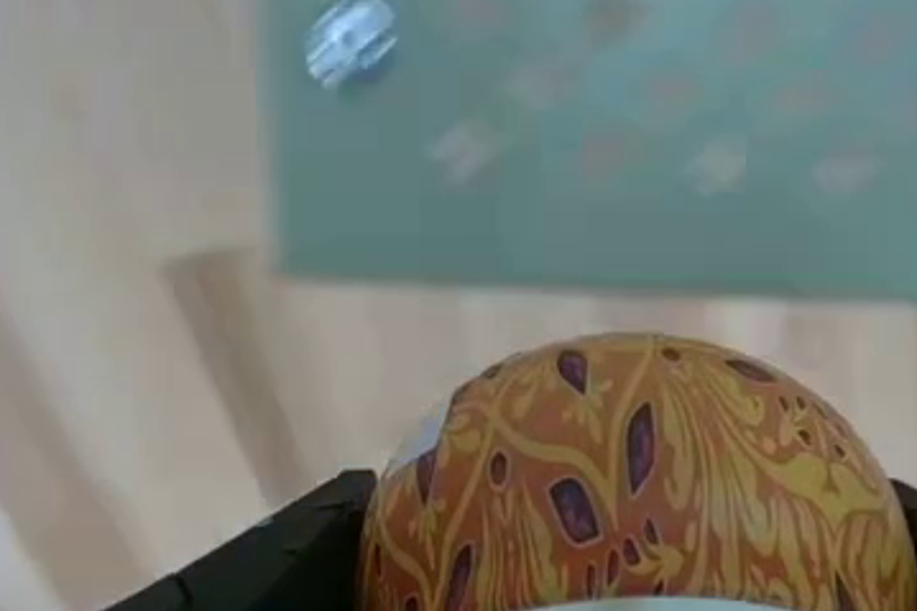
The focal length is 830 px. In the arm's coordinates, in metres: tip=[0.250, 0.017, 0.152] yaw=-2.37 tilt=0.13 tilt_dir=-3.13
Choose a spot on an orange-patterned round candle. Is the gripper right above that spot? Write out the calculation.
Orange-patterned round candle: pixel (639, 561)
Spot straight below the gripper: (625, 508)
Offset right in the image ≈ -0.006 m
Offset up in the image ≈ 0.020 m, after correcting for the viewing angle (in raw pixels, the point is below the landing spot)
Image right, in the arm's axes = (cos(yaw), sin(yaw)) = (cos(-2.37), sin(-2.37)) = (-0.717, -0.697)
Image up, in the arm's axes = (-sin(yaw), cos(yaw)) = (0.697, -0.717)
Move = offset right * image right + offset up * image up = -0.006 * (-0.717, -0.697) + 0.020 * (0.697, -0.717) = (0.018, -0.010) m
Target = tip + move = (0.250, 0.017) + (0.018, -0.010) = (0.268, 0.007) m
Distance to move = sqrt(0.018^2 + (-0.010)^2) = 0.021 m
Lined up (within 0.02 m)? 0.021 >= 0.02, so no
